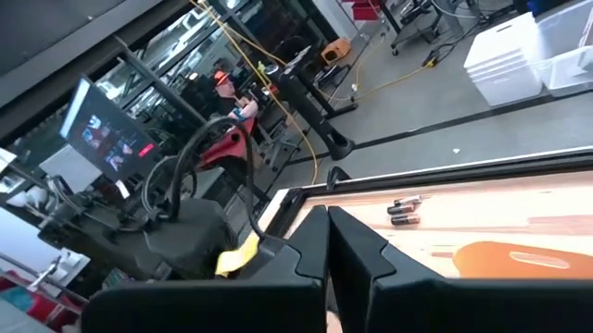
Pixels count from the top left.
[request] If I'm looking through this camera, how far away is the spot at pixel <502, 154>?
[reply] ~1.6 metres.
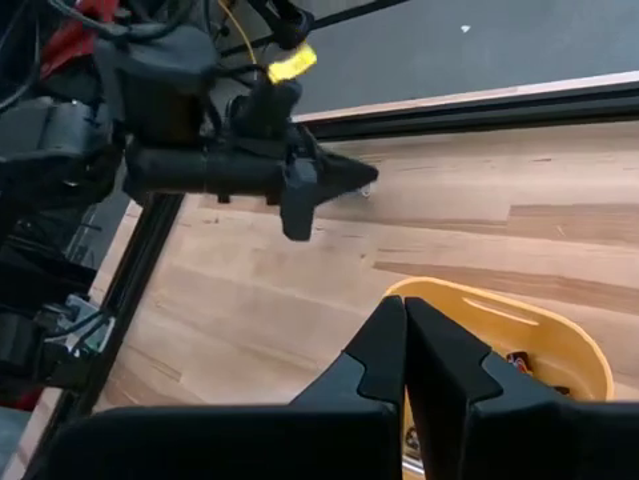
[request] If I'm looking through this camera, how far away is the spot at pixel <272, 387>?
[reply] ~0.4 metres.
